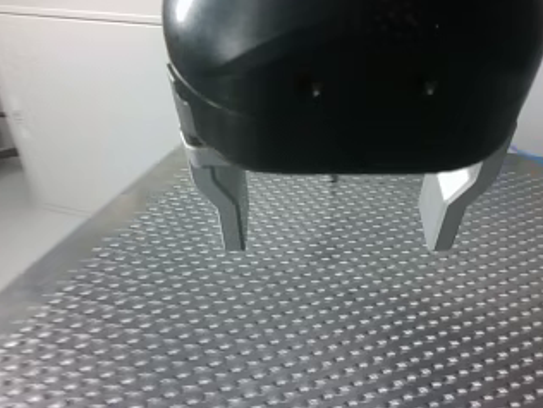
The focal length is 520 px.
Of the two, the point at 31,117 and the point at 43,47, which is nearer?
the point at 43,47

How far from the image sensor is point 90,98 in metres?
1.60

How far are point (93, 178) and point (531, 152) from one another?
4.359 ft

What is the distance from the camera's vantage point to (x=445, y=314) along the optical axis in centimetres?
48.3

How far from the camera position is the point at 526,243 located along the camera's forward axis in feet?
1.89

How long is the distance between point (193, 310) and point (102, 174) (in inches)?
53.24

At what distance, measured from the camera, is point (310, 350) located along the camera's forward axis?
0.45 meters

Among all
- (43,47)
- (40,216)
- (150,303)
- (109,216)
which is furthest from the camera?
(40,216)

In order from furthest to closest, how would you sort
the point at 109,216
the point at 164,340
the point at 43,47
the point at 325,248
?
the point at 43,47
the point at 109,216
the point at 325,248
the point at 164,340

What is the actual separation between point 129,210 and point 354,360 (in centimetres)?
35.1

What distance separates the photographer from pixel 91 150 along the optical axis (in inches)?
67.37

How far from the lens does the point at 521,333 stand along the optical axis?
45.9 cm

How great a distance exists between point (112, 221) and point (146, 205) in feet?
0.16

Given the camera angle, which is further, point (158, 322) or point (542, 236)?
point (542, 236)

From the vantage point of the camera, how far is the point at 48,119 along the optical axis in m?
1.71

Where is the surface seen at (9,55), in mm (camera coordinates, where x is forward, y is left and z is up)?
(1634, 788, 444)

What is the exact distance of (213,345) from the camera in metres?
0.46

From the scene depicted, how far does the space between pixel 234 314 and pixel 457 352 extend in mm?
204

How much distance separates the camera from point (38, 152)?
1.81 meters

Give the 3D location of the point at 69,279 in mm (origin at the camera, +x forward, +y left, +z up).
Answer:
(545, 207, -78)

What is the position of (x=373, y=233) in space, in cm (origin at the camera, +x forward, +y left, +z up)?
(60.0, -11.9, -3.4)

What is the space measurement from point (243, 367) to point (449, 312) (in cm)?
20.1
